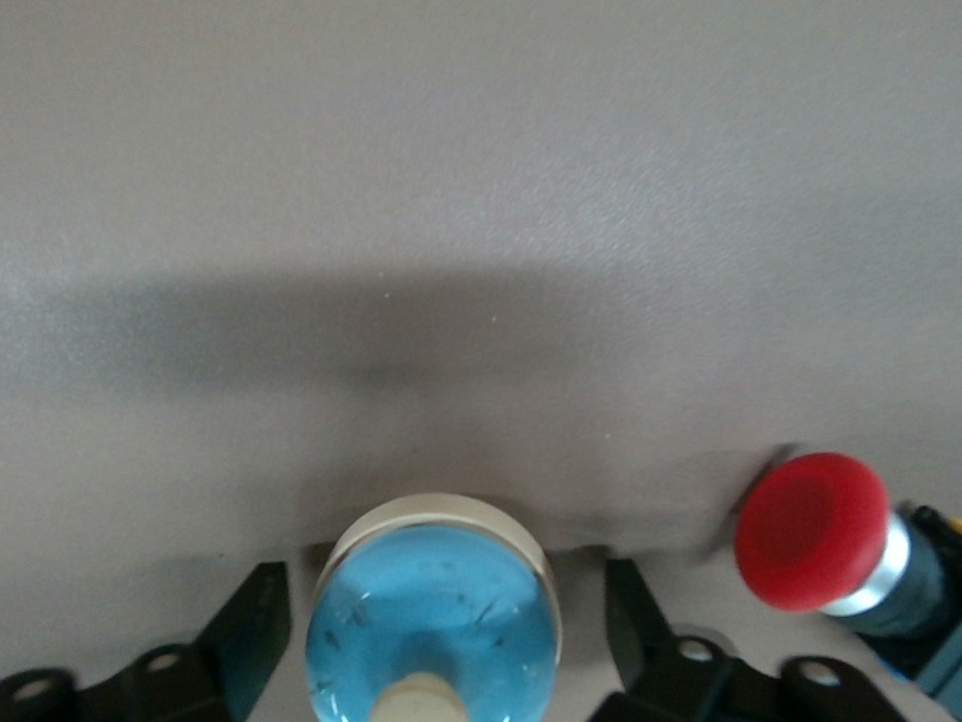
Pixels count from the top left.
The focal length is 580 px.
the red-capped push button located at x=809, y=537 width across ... 3 cm
